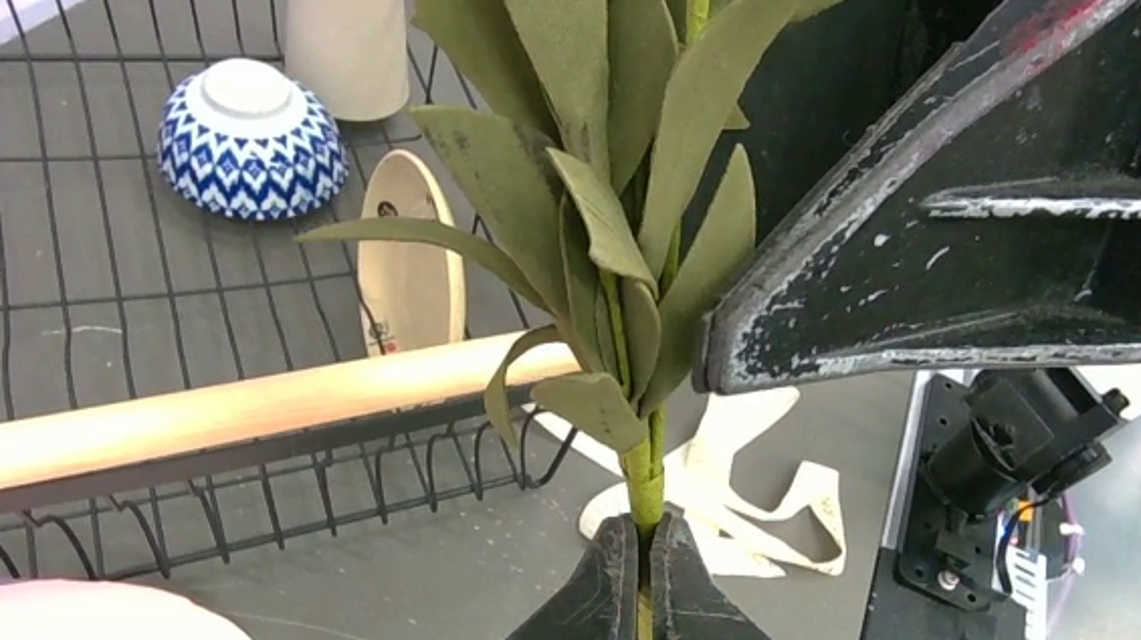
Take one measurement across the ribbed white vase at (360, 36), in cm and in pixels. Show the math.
Actual size ≈ 7.9 cm
Opposite edges: (285, 36), (404, 36)
Size in the image = 404 - 285 = 119 px
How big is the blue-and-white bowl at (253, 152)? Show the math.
Actual size ≈ 9.7 cm
Opposite edges: (252, 61), (252, 219)
Size in the image = 219 - 61 = 158 px
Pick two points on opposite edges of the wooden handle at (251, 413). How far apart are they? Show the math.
Actual size ≈ 1.7 cm
Opposite edges: (246, 383), (256, 436)
Size in the image = sqrt((256 - 246)^2 + (436 - 383)^2) = 54 px
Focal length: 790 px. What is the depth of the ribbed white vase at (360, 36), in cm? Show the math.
Distance = focal length * actual size / size in the image = 790 * 7.9 / 119 = 52.4 cm
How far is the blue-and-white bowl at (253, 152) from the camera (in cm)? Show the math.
Distance = focal length * actual size / size in the image = 790 * 9.7 / 158 = 48.5 cm
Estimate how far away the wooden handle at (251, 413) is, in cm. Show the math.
Distance = focal length * actual size / size in the image = 790 * 1.7 / 54 = 24.9 cm
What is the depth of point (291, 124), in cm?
49.2
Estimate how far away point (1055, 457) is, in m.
0.47
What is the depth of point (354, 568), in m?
0.43
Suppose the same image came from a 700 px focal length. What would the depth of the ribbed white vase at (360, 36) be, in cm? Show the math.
Distance = focal length * actual size / size in the image = 700 * 7.9 / 119 = 46.5 cm
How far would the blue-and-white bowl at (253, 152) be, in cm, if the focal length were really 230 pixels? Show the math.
Distance = focal length * actual size / size in the image = 230 * 9.7 / 158 = 14.1 cm
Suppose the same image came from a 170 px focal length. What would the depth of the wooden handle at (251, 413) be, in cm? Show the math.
Distance = focal length * actual size / size in the image = 170 * 1.7 / 54 = 5.4 cm
